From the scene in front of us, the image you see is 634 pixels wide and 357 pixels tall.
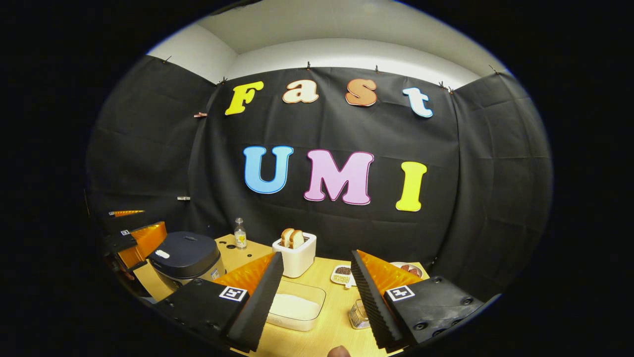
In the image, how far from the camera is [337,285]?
0.483 m

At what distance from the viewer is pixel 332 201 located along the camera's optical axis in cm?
82.1

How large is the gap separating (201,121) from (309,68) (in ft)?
2.854

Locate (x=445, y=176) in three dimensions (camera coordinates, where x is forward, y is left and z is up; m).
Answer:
(0.727, -0.764, 0.036)

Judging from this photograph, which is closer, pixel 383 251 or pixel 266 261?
pixel 266 261

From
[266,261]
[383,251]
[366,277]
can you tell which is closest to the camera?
[366,277]

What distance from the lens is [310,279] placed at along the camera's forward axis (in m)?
0.524

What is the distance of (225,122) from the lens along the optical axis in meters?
0.886

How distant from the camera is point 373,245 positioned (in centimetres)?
77.3

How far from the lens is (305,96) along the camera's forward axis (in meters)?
0.869

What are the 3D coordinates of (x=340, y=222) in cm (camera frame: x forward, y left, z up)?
(80.9, -11.7, -24.5)

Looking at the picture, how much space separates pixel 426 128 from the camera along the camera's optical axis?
75.8 centimetres

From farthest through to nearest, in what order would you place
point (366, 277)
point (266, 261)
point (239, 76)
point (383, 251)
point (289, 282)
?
point (239, 76)
point (383, 251)
point (289, 282)
point (266, 261)
point (366, 277)

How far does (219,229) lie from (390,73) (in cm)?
172.7

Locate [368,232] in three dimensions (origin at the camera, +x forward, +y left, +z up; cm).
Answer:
(78.2, -27.1, -30.9)

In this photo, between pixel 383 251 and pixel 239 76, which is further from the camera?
pixel 239 76

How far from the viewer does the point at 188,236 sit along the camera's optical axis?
35.2cm

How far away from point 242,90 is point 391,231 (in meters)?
1.433

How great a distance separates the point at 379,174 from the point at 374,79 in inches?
30.08

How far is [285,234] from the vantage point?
575mm

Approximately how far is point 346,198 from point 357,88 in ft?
2.594

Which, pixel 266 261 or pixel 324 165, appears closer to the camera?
pixel 266 261

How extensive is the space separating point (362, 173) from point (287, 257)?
57.8cm
